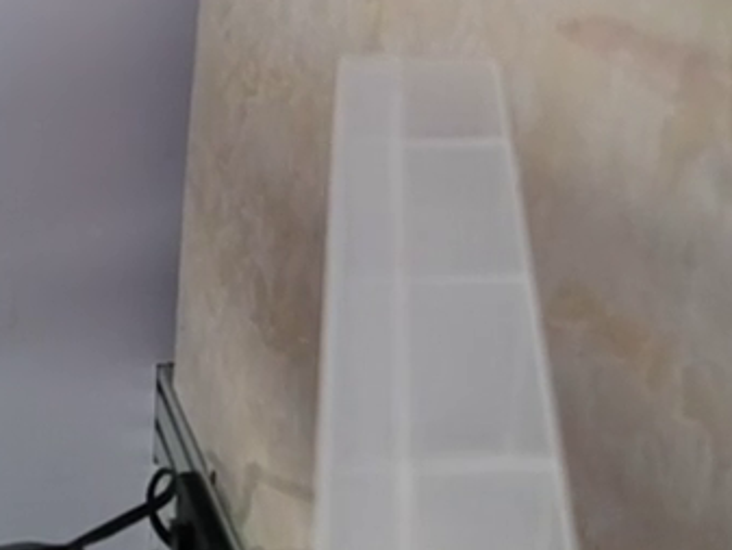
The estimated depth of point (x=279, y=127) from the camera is 19.0 inches.
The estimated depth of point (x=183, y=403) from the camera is 26.8 inches.
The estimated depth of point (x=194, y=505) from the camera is 24.0 inches.
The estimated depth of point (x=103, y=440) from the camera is 30.3 inches.
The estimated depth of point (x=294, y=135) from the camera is 18.1 inches.
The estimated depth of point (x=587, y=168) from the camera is 9.8 inches.
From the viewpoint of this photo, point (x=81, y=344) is 29.0 inches away.
